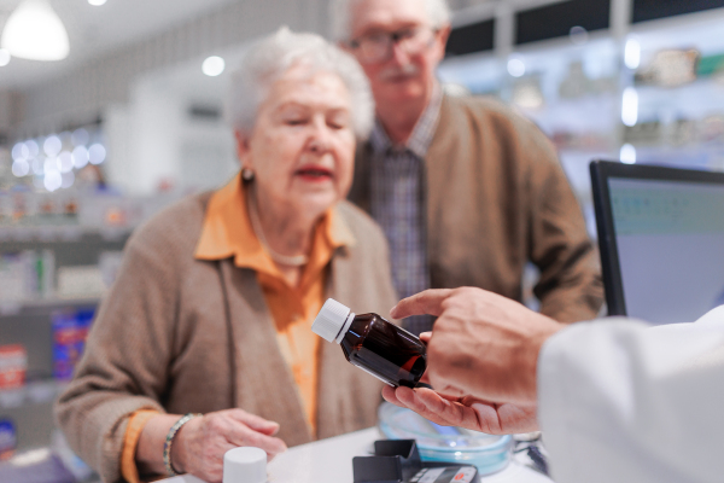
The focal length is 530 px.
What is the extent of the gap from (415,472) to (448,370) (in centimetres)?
37

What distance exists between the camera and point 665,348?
19.5 inches

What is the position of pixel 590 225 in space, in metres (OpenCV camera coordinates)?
(1.34, -0.10, 3.11)

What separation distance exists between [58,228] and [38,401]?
3.29 feet

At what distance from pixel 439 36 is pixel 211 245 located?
1.03 metres

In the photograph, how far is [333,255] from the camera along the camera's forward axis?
1393mm

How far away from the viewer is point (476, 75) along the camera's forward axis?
404 cm

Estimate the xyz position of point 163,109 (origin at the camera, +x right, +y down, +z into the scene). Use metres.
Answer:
(-3.32, -2.21, 8.89)

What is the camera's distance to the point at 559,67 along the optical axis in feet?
11.9

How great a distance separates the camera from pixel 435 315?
61 centimetres

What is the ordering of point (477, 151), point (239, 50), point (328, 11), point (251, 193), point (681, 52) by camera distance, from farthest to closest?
point (239, 50)
point (328, 11)
point (681, 52)
point (477, 151)
point (251, 193)

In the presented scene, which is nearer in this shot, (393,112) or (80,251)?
(393,112)

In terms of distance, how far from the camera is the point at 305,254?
1373mm

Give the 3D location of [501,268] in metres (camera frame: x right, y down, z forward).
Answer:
(0.43, 0.08, 1.63)

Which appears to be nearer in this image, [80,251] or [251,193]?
[251,193]

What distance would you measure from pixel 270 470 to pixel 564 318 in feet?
2.79

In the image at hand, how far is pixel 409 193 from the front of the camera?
1.70 m

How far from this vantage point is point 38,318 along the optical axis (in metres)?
3.13

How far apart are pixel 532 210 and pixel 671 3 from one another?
2.23m

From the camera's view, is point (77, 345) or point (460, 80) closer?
point (77, 345)

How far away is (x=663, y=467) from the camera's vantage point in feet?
1.58

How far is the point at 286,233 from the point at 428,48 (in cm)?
75

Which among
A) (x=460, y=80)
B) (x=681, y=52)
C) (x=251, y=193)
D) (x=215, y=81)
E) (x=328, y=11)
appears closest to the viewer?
(x=251, y=193)
